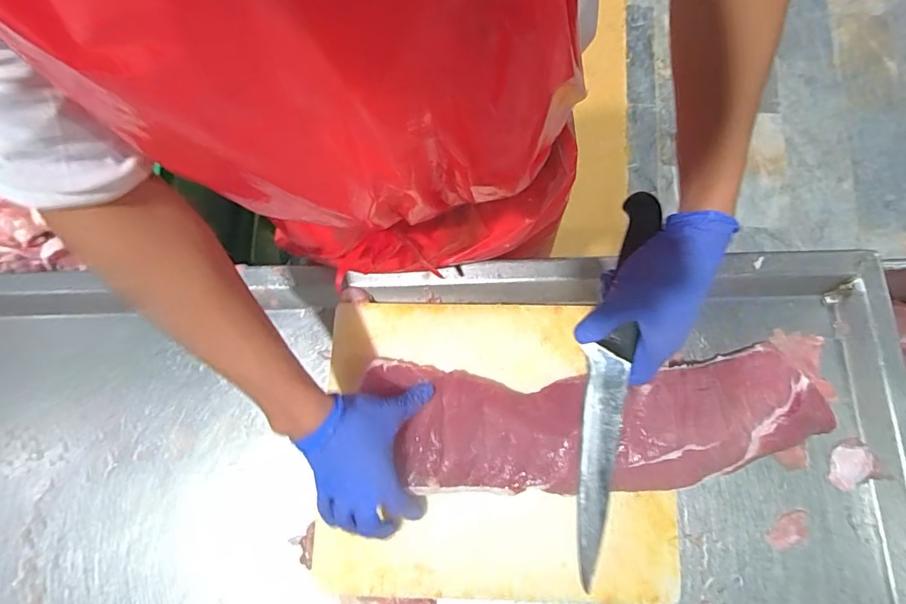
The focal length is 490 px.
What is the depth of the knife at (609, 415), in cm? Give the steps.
Edges: (654, 196), (581, 584)
Physical span across the line of sight: about 33.6 cm
Span in the image = sqrt((654 - 581)^2 + (584 - 196)^2) = 395 px
Distance from the camera = focal length * physical span / span in the image = 490 * 33.6 / 395 = 41.7 cm
